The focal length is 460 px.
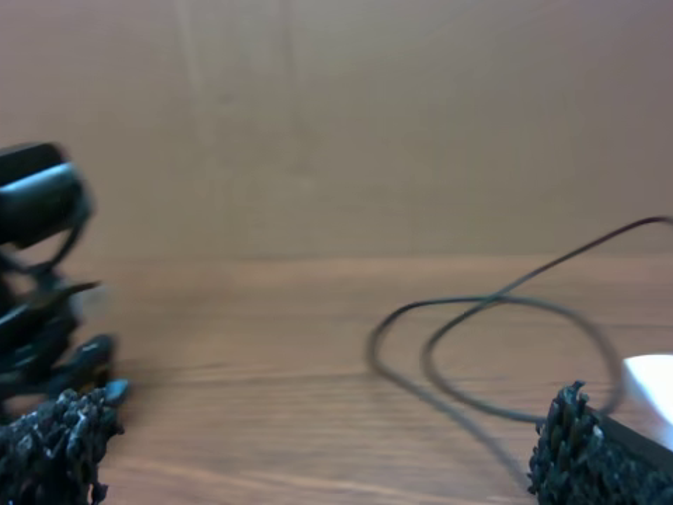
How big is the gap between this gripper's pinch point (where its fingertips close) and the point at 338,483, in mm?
245

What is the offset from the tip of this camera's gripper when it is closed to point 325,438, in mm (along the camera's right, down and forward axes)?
(-6, 107, 250)

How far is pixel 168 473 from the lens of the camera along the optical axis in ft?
1.091

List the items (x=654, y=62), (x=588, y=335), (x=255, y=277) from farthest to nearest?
(x=255, y=277)
(x=654, y=62)
(x=588, y=335)

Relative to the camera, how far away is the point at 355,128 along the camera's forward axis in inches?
22.58

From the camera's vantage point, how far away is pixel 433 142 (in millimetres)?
560

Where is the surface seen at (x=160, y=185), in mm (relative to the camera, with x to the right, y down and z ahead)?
(-261, -99, 667)

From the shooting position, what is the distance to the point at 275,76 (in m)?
0.570

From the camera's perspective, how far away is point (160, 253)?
0.715m

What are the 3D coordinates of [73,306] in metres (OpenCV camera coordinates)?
(-0.220, 0.045, 0.373)

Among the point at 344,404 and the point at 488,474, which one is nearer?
the point at 488,474

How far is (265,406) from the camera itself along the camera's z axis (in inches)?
15.15

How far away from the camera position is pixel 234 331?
0.500 m

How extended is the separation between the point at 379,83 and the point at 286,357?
1.110 feet

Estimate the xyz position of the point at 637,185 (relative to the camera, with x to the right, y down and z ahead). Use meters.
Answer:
(0.349, -0.077, 0.531)

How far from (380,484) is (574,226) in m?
0.415

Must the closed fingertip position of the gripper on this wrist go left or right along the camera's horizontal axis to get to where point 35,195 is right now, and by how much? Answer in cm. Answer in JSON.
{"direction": "left", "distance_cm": 20.8}

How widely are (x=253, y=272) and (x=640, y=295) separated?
0.459 m

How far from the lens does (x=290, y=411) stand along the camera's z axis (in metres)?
0.374

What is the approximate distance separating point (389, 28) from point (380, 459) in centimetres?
45.2

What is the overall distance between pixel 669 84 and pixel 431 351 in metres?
0.386

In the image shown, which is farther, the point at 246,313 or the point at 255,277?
the point at 255,277

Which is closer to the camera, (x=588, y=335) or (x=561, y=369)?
(x=561, y=369)

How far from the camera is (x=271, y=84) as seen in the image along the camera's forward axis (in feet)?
1.888

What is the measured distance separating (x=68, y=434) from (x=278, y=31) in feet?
1.830

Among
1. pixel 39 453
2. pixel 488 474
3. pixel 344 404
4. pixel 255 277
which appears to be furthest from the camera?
pixel 255 277

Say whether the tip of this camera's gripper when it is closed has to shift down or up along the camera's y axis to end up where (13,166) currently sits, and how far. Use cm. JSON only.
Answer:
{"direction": "up", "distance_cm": 9.4}
